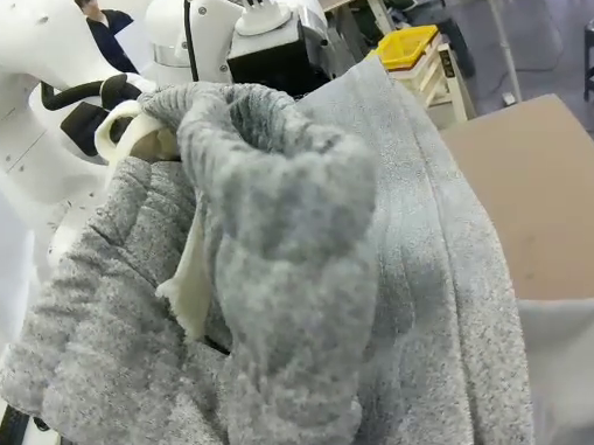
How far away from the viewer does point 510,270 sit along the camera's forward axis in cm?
48.6

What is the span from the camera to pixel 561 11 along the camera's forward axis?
2538 millimetres

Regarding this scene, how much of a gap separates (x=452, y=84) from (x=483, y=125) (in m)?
1.140

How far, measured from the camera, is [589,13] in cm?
232.6

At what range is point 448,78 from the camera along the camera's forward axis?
5.579 feet

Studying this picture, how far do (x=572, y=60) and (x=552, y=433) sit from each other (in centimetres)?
259.1

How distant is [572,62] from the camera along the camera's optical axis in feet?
6.825

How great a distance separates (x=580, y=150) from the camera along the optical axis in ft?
1.789

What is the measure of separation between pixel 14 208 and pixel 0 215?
137 millimetres

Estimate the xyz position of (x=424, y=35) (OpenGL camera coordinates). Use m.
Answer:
(0.562, 0.828, -1.692)

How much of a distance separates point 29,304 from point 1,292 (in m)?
0.077

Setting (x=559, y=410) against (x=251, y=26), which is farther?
(x=559, y=410)

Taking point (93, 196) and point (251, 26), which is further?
point (93, 196)

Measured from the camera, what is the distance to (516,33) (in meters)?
2.623

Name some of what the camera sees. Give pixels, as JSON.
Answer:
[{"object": "waistband", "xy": [282, 217]}, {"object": "cream drawstring", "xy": [131, 139]}, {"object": "pants", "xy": [445, 333]}]

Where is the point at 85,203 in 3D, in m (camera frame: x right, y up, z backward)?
(-0.385, 0.033, -0.705)

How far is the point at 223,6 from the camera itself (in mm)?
289

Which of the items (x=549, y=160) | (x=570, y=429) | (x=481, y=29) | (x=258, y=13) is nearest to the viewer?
(x=258, y=13)
